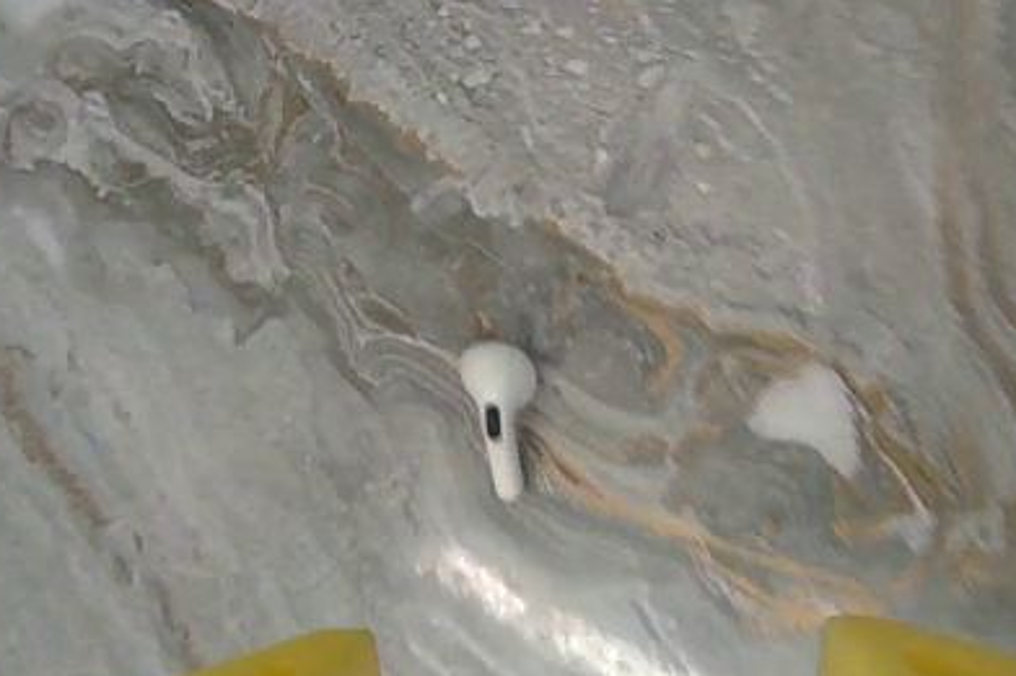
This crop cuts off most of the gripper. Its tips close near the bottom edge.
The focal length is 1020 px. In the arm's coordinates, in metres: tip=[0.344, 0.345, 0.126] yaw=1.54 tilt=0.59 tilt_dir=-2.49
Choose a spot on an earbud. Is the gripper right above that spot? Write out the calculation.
Earbud: pixel (501, 379)
Going straight down, the gripper lands at: (817, 475)
Error right in the picture ≈ -0.060 m
Error up in the picture ≈ 0.018 m
Picture right, in the arm's axes = (cos(yaw), sin(yaw)) = (cos(1.54), sin(1.54)) = (0.031, 1.000)
Picture up, in the arm's axes = (-sin(yaw), cos(yaw)) = (-1.000, 0.031)
Move = error right * picture right + error up * picture up = -0.060 * (0.031, 1.000) + 0.018 * (-1.000, 0.031) = (-0.020, -0.059) m
Target = tip + move = (0.344, 0.345) + (-0.020, -0.059) = (0.324, 0.286) m
Length of the move = sqrt((-0.020)^2 + (-0.059)^2) = 0.062 m
Lined up (within 0.02 m)? 0.062 >= 0.02, so no
